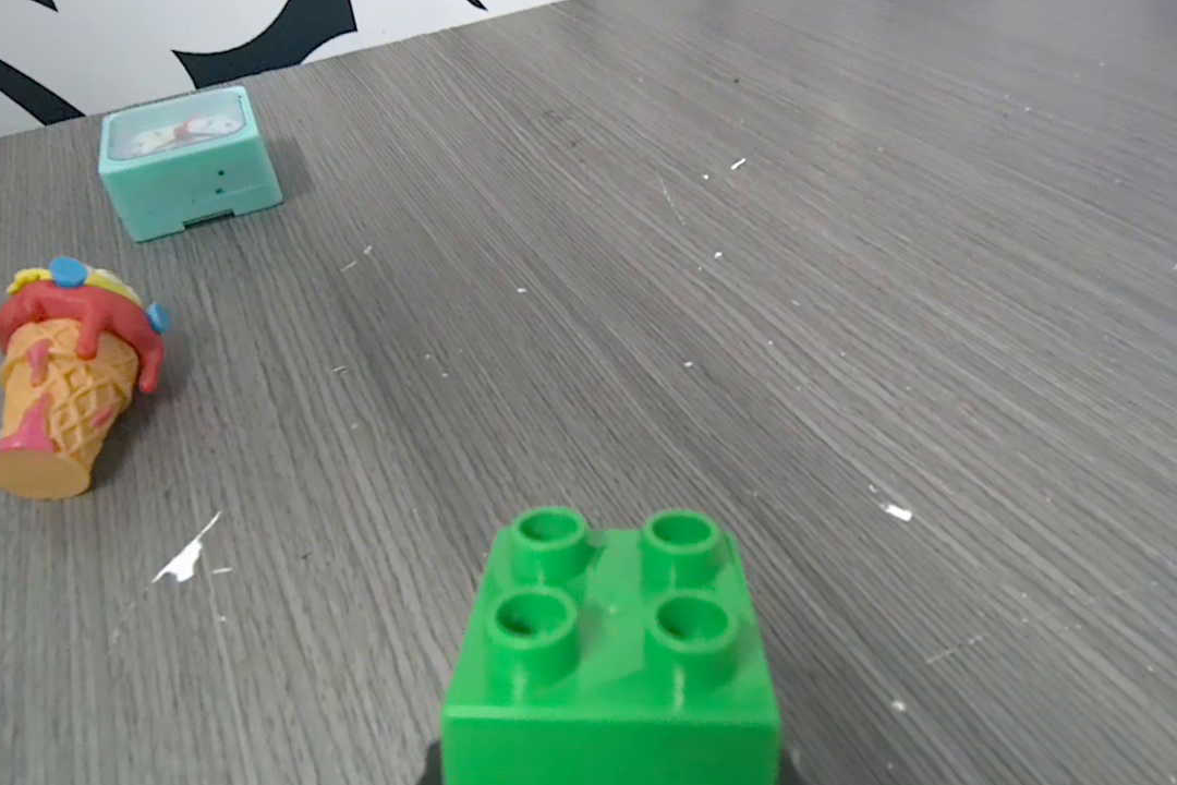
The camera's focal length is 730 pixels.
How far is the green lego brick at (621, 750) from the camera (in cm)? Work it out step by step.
Real size ≈ 3.2 cm
Edges: (441, 750), (778, 750)
Size in the image = 778 − 441 = 337 px
Distance from the camera = focal length × real size / size in the image = 730 × 3.2 / 337 = 6.9 cm
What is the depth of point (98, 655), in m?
0.167
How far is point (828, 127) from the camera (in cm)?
34.4
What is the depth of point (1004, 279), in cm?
25.0
